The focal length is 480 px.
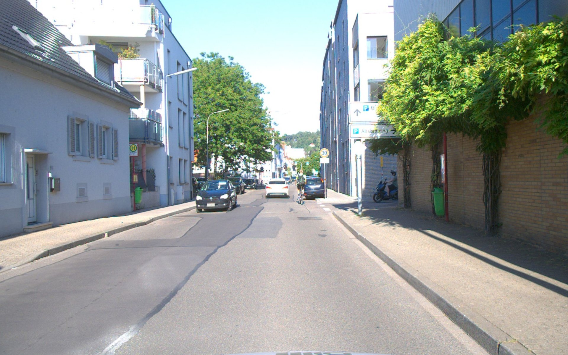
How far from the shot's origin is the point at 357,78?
32991mm

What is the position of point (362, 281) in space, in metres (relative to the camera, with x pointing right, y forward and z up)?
(1.15, 7.42, -1.58)

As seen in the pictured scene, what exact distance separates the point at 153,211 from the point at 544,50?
2020cm

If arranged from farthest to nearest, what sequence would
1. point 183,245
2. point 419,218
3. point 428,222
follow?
point 419,218 → point 428,222 → point 183,245

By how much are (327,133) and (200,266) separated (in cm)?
4670

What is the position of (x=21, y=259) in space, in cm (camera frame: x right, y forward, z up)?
(-575, 1027, -174)

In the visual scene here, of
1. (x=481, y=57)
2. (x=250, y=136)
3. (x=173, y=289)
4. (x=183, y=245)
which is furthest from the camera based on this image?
(x=250, y=136)

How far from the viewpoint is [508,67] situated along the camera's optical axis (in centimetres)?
644

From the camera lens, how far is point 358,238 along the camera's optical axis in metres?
12.5

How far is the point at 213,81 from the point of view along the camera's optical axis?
55793 mm

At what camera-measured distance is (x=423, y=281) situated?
675 cm

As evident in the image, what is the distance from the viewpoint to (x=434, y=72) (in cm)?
912

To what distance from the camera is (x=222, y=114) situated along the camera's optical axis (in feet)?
178

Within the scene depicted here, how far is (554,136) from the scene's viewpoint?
653 centimetres

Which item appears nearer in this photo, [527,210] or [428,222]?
[527,210]

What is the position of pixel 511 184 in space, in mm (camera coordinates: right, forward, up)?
(4527, 9714, -187)

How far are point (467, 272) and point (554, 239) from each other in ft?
6.75

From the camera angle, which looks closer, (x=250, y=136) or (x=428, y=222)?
(x=428, y=222)

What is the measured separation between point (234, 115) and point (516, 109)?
48.6 metres

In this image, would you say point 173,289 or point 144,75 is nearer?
point 173,289

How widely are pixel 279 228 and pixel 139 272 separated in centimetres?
692

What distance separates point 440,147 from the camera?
14275mm

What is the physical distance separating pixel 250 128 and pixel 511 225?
155ft
